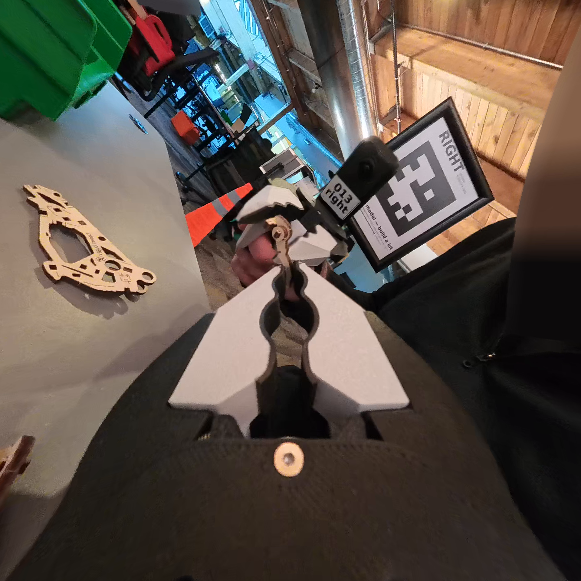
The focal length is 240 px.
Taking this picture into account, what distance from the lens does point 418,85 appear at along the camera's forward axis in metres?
3.483

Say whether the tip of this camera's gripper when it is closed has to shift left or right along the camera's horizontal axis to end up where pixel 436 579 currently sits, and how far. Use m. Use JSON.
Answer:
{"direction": "right", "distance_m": 0.022}

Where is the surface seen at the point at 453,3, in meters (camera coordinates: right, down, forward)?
(1.732, -3.046, 2.587)

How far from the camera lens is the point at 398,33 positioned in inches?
128.23

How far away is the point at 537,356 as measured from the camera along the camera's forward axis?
197 millimetres

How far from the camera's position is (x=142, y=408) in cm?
6.2

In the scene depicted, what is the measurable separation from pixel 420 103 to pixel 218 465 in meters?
5.006

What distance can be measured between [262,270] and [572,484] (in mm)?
266

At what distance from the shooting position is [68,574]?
0.037 meters

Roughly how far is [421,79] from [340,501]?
15.802ft

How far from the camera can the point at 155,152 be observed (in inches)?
16.78

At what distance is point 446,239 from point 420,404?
17.948 feet

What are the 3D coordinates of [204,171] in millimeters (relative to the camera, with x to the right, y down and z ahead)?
(-1400, -1925, 3950)

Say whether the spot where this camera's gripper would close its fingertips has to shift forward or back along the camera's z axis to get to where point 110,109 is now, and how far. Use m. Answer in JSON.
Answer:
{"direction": "forward", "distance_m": 0.214}

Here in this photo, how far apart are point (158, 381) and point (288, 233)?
10.8cm

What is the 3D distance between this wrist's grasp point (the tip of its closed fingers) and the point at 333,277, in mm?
237

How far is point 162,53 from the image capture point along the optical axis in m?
1.718

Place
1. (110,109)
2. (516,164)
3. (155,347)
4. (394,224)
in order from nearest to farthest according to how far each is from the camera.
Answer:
1. (155,347)
2. (110,109)
3. (394,224)
4. (516,164)

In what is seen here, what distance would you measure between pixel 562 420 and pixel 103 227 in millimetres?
378

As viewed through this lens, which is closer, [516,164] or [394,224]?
[394,224]

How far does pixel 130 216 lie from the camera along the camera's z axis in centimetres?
25.1

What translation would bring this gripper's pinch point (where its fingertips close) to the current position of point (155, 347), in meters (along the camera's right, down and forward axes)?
(-0.100, 0.057, 0.029)

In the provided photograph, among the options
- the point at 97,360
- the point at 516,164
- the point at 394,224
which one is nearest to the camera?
the point at 97,360

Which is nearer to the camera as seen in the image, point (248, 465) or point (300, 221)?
point (248, 465)

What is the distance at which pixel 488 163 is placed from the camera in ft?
10.813

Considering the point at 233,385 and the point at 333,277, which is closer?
the point at 233,385

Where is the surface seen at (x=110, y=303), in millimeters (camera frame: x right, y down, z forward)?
(-125, 9, 169)
